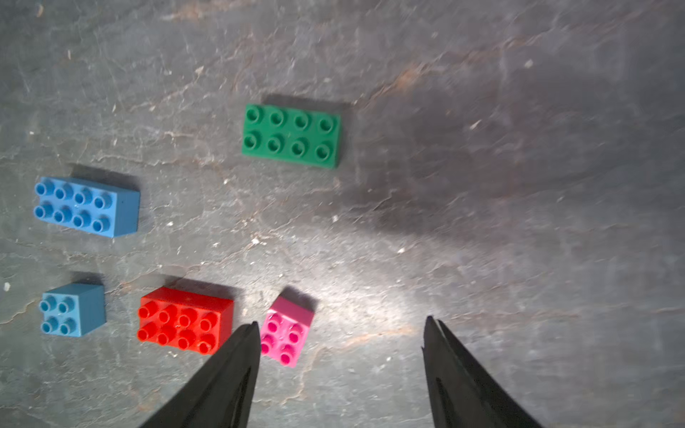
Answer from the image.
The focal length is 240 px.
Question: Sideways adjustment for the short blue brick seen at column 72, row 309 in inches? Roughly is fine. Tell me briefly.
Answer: Estimate: 8 inches to the left.

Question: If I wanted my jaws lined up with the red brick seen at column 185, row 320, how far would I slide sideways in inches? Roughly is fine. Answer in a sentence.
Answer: That's 5 inches to the left.

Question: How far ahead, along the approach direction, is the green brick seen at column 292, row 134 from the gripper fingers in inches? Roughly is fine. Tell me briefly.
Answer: 4 inches or so.

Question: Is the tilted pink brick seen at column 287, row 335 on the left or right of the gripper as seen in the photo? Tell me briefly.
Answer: Confirmed: left.

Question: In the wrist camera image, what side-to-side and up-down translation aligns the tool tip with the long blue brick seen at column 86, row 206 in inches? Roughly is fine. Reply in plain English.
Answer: 8 inches to the left and 0 inches up to line up with the long blue brick seen at column 86, row 206.

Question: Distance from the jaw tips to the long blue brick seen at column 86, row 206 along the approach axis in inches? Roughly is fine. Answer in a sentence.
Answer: I'd say 4 inches.

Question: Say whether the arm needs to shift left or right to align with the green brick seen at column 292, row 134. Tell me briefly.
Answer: Left, that's it.

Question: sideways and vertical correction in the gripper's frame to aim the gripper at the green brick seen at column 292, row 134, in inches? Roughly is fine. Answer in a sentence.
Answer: To line the gripper up with the green brick seen at column 292, row 134 in its own frame, it should move 1 inch to the left and 2 inches up.

